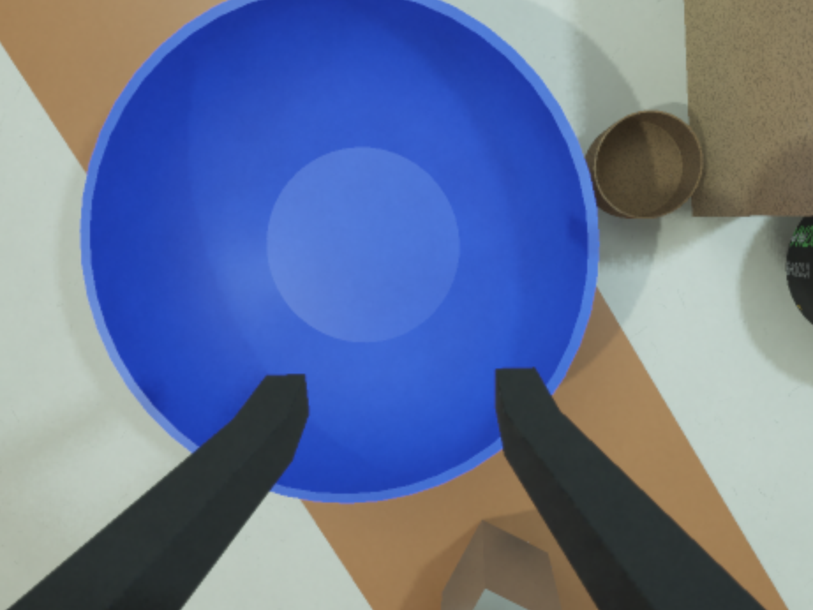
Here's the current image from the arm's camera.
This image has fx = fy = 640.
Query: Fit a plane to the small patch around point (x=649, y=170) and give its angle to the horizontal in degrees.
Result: 0
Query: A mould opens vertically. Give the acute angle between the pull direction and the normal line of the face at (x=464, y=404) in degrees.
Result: 56
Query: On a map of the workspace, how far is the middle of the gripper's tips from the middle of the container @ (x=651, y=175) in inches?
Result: 5
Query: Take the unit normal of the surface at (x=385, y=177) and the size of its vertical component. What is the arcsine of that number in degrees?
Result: 90
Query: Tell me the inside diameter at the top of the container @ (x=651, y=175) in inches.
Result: 2
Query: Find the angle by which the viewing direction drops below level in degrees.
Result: 81
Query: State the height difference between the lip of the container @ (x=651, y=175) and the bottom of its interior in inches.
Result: 1
